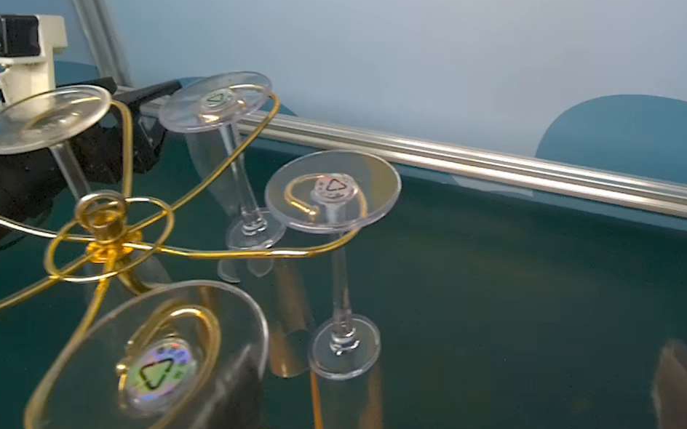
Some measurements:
the surface at (230,23) camera range (centimeters): 81
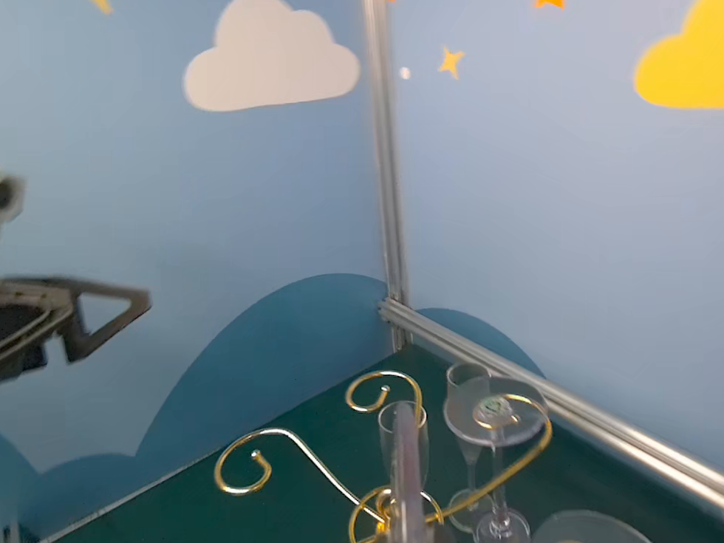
the surface at (189,318) camera range (centimeters): 86
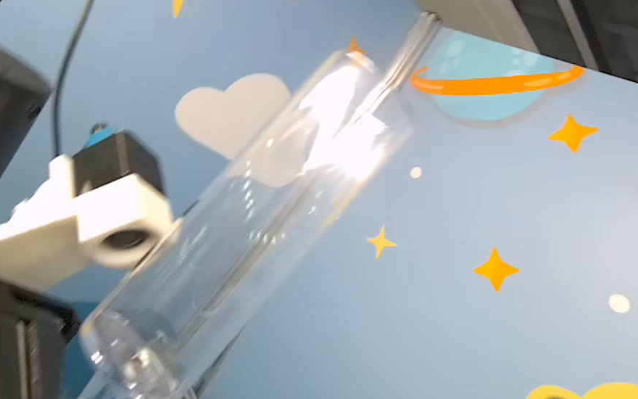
the surface at (607,178) camera range (centimeters): 69
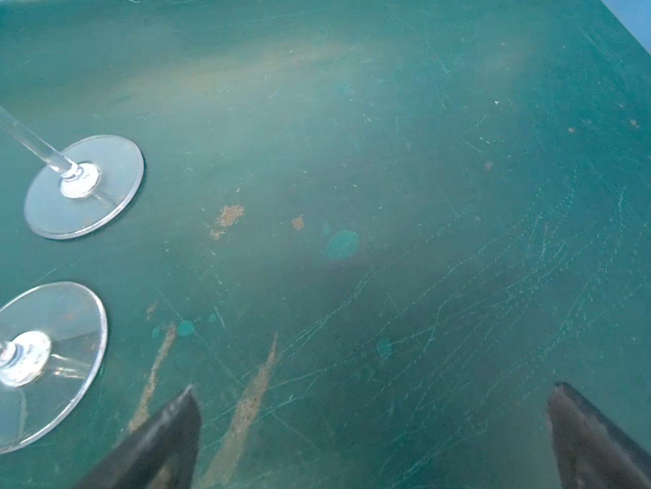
the surface at (484,365) camera range (centimeters): 16
